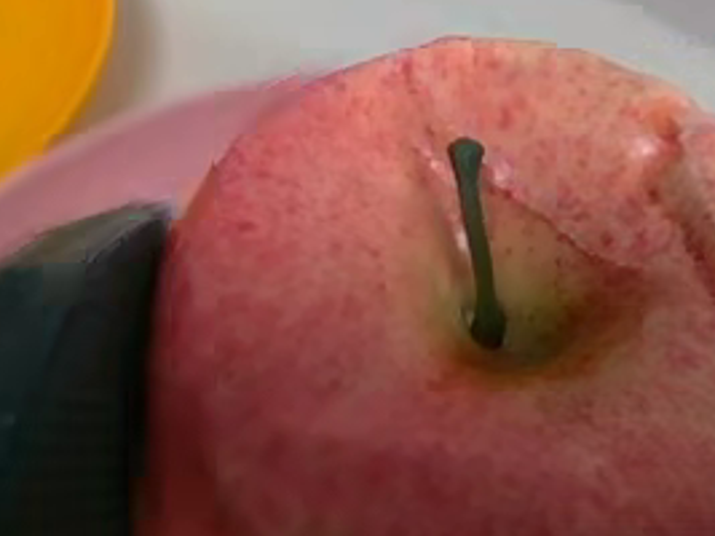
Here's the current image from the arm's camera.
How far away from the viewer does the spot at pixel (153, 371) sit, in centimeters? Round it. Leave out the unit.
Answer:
8
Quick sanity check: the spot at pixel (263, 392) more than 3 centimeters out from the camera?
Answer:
Yes.
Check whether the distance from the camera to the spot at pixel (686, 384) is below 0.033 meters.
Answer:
No.
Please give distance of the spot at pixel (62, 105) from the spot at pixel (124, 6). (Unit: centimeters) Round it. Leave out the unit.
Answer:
5
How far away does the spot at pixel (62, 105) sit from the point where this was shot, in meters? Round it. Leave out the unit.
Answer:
0.23
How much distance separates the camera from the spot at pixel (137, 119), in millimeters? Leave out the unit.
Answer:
216
